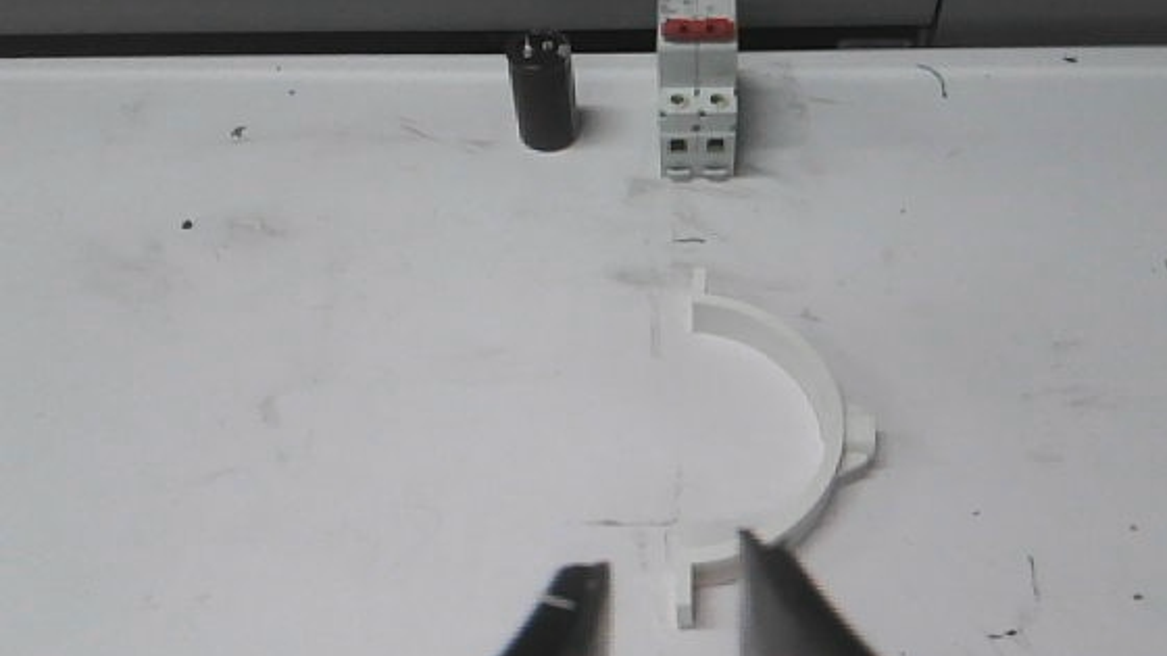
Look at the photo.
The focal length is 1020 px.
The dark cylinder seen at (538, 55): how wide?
2.8 centimeters.
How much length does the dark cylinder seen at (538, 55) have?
5.4 centimeters.
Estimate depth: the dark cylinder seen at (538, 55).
46.4 centimeters.
